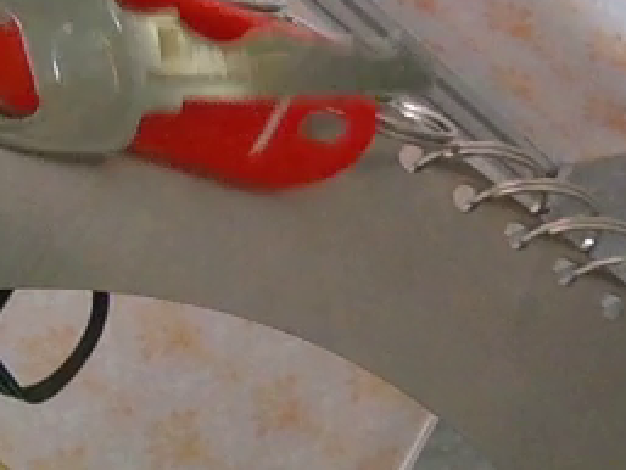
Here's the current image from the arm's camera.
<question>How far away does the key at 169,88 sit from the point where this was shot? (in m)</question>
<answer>Estimated at 0.11 m.</answer>
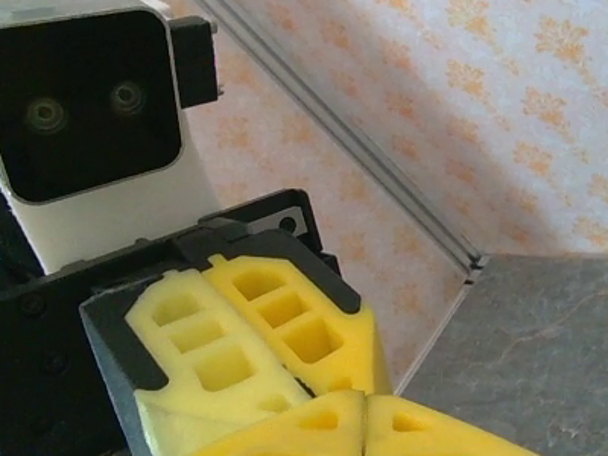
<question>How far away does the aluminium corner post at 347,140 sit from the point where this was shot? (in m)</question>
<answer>Estimated at 0.88 m.</answer>
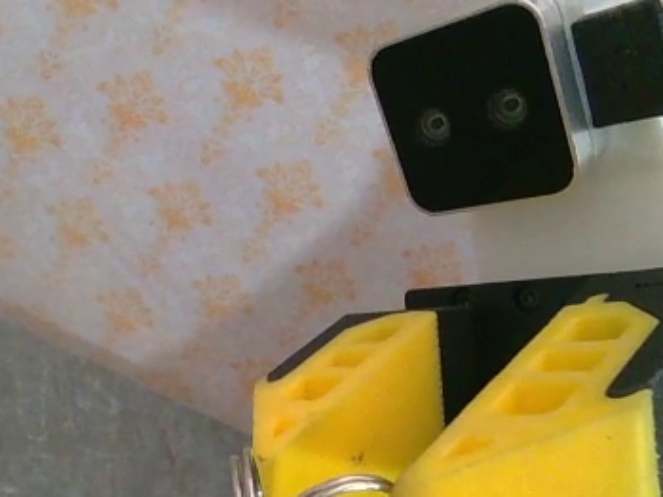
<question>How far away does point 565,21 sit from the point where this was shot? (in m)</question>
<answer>Estimated at 0.16 m.</answer>
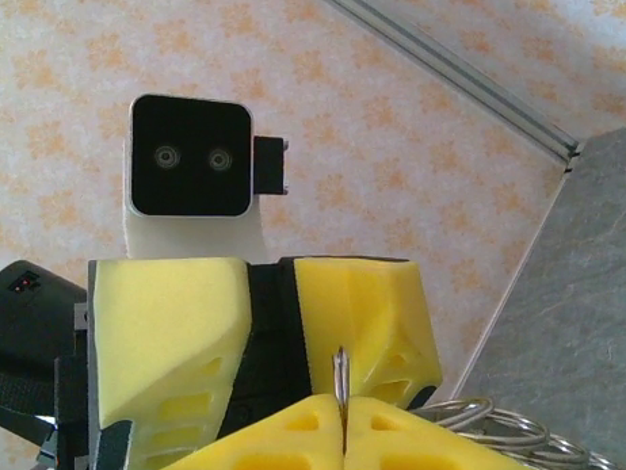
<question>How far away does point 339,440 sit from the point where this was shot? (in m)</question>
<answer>Estimated at 0.07 m.</answer>
